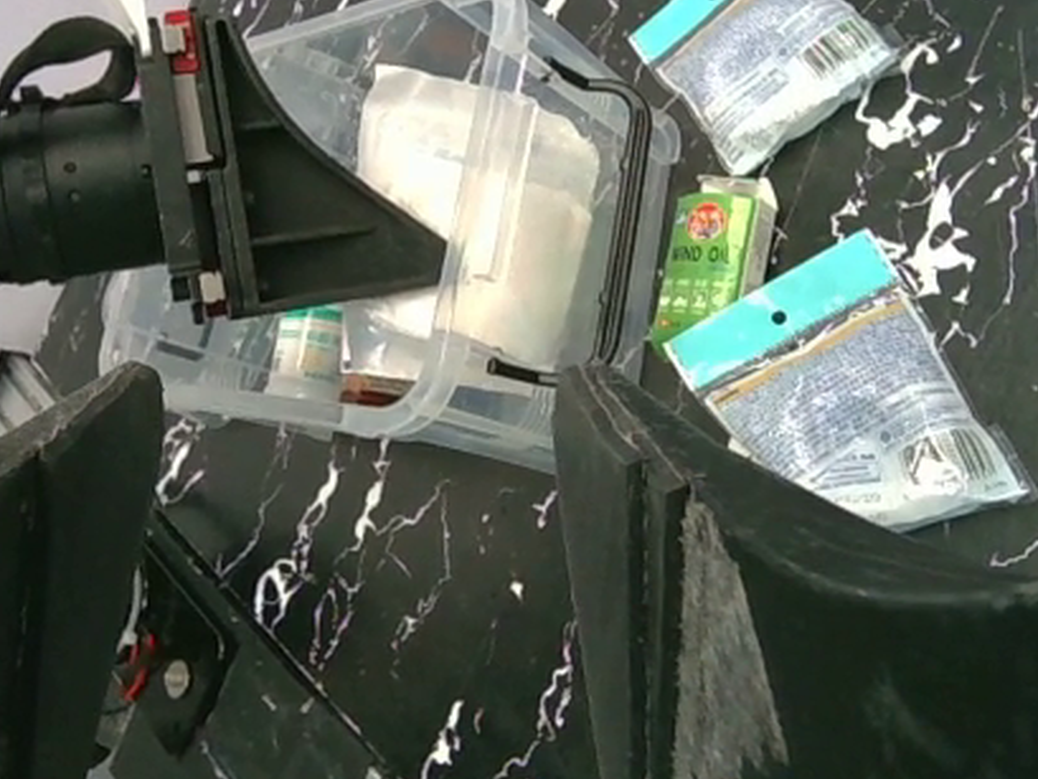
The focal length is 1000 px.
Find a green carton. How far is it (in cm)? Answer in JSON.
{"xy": [714, 255], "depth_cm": 36.1}
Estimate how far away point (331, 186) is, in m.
0.340
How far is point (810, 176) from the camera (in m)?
0.369
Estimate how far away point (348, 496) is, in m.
0.488
